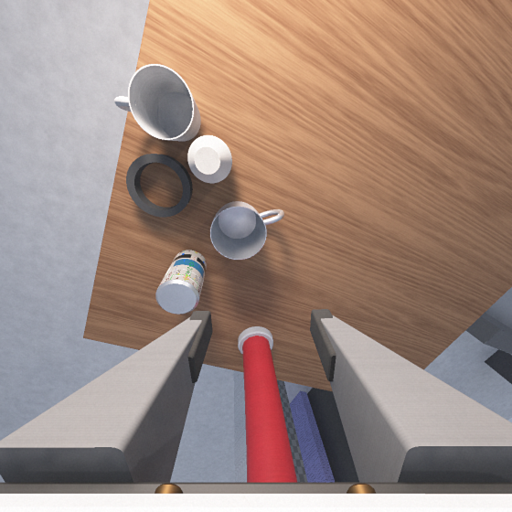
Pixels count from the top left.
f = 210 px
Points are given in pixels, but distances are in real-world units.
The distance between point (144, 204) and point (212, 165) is 0.175 metres.
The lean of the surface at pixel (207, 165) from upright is 90 degrees.
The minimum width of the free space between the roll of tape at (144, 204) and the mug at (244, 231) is 0.052 metres.
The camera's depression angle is 64 degrees.
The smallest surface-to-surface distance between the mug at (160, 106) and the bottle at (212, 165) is 0.012 metres.
